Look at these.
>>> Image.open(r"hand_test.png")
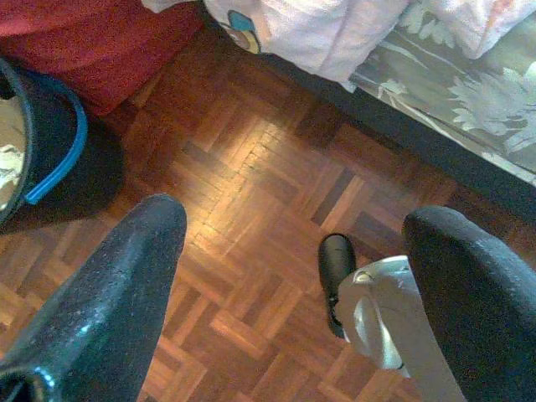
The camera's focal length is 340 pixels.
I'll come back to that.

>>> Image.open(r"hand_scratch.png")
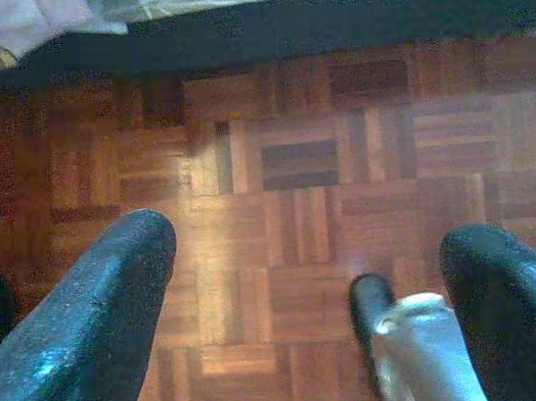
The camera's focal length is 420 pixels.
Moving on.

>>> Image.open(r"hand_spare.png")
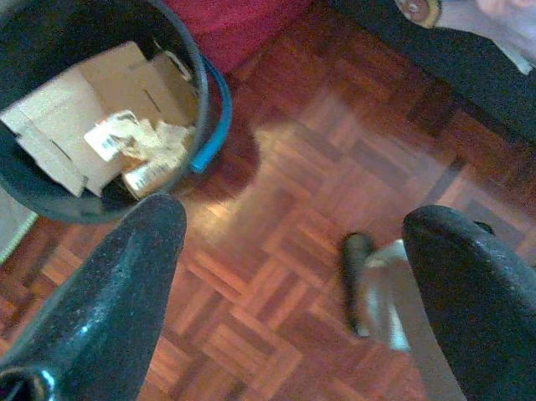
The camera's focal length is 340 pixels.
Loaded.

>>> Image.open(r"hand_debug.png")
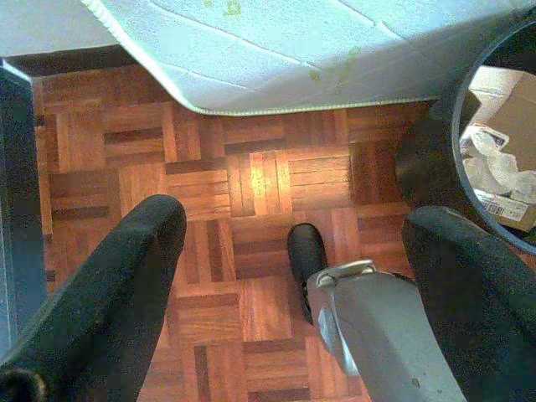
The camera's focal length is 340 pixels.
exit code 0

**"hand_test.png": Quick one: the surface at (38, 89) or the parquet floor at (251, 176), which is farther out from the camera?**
parquet floor at (251, 176)

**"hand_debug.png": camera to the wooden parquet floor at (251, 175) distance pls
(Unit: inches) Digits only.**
25.7

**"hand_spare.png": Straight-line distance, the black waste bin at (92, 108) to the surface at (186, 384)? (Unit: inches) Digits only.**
22.2

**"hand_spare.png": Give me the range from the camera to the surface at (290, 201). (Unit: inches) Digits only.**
25.8

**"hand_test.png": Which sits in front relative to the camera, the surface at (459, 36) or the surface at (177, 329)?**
surface at (459, 36)

